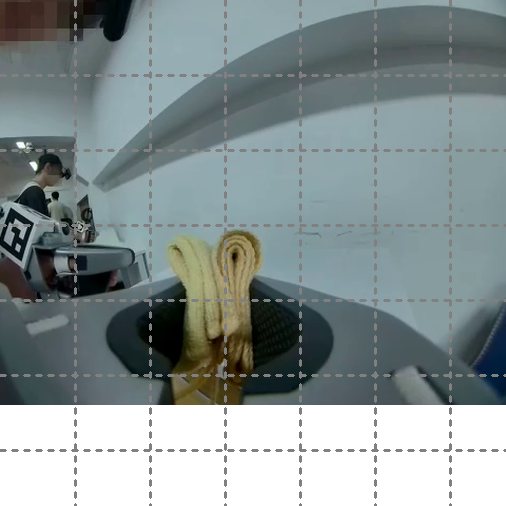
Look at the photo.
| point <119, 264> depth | 159 mm |
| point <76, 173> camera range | 1231 mm |
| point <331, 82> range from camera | 385 mm |
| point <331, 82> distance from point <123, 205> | 1677 mm |
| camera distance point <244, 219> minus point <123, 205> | -598 mm |
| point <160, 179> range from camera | 819 mm |
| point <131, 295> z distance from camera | 57 mm |
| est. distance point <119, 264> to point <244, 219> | 448 mm |
